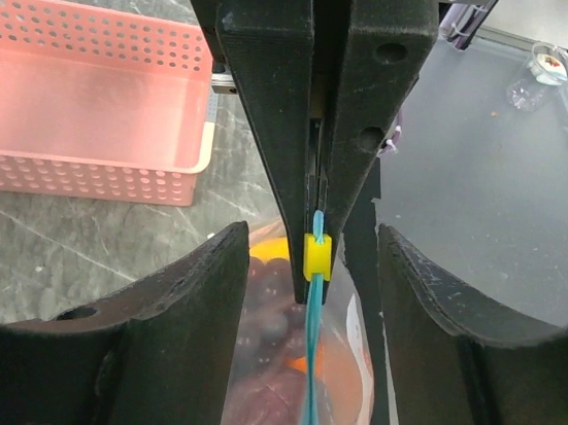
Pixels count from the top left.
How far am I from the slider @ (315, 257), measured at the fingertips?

0.8cm.

